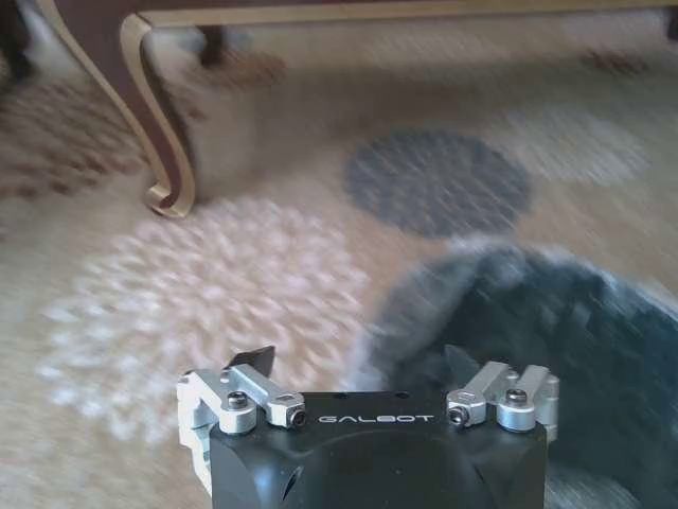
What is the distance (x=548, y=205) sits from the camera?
29.96 inches

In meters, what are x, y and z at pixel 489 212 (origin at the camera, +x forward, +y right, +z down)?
(0.747, 0.267, -0.086)

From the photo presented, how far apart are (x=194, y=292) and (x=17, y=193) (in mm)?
467

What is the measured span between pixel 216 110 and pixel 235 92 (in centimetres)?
10.9

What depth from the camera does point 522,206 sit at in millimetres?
759

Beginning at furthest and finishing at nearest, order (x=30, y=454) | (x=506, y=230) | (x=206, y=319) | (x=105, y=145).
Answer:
(x=105, y=145), (x=506, y=230), (x=206, y=319), (x=30, y=454)

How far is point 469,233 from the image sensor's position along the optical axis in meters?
0.706

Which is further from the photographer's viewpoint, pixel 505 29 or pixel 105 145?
pixel 505 29

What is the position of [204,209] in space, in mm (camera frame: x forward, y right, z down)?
(753, -245, -92)

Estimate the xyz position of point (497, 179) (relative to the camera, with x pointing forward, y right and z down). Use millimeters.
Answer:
(819, 307, -159)

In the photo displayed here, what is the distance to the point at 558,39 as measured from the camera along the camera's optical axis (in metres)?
1.394

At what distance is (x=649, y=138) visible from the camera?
0.929 meters

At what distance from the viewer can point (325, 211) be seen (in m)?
0.748

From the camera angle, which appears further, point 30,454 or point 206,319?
point 206,319

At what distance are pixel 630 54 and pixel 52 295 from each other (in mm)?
1649

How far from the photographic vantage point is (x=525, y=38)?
1404 millimetres

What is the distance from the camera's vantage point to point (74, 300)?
605 mm

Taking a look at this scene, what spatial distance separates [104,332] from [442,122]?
0.816 meters

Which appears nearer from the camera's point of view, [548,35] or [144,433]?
[144,433]

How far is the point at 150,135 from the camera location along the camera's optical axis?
632mm

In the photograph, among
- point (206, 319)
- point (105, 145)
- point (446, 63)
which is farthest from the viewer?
point (446, 63)

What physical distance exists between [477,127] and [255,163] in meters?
0.513

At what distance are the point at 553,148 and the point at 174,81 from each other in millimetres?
993
